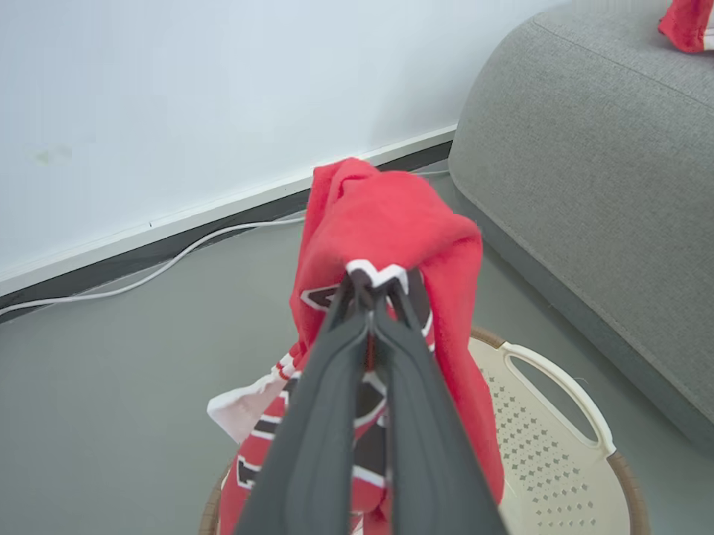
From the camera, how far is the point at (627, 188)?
About 12.1 in.

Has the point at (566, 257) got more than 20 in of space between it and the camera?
No.

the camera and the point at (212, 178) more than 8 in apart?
Yes.

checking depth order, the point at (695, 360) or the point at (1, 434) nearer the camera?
The point at (695, 360).

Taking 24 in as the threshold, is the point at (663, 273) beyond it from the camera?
No.

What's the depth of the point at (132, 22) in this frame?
About 12.0 in.

